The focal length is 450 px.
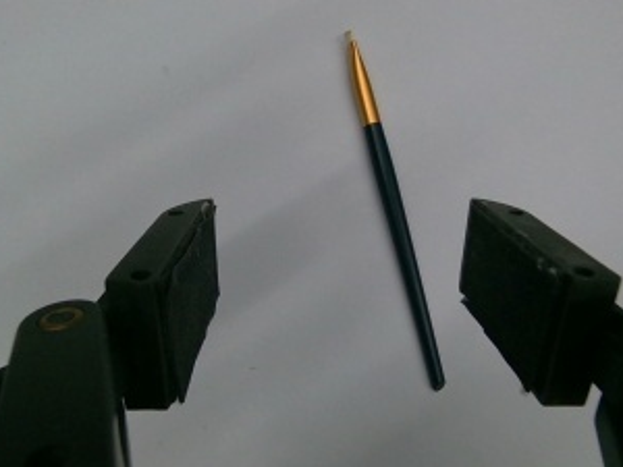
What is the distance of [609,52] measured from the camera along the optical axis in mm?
199

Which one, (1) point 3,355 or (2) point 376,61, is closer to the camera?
(1) point 3,355

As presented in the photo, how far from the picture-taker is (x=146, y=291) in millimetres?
72

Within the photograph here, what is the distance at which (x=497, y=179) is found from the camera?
0.612 ft

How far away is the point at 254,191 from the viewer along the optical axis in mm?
175

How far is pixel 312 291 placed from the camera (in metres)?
0.17

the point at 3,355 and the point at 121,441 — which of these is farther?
the point at 3,355

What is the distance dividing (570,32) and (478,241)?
0.16m

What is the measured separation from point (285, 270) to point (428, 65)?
105mm

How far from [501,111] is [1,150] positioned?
0.20 metres

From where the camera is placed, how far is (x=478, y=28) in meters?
0.19

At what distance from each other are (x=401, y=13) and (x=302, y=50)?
0.05 meters

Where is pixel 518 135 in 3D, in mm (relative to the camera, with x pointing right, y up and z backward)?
(88, 41, -190)

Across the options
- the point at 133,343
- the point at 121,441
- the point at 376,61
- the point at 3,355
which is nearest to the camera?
the point at 121,441

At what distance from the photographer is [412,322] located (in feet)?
0.58

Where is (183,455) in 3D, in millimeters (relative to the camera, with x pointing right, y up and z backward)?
(-46, -80, -161)

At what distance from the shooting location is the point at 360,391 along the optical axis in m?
0.17
